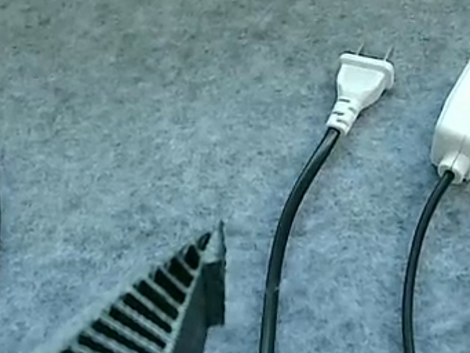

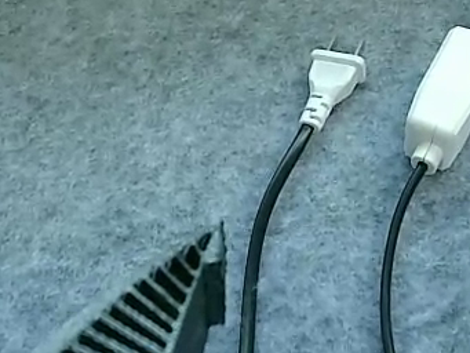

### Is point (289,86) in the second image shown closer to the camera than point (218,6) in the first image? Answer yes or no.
yes

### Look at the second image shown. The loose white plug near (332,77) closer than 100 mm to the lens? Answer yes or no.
no

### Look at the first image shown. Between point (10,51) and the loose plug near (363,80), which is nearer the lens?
loose plug near (363,80)

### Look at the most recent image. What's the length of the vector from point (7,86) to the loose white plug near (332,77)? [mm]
154

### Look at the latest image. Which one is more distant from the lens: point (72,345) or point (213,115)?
point (213,115)

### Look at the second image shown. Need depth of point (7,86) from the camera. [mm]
297

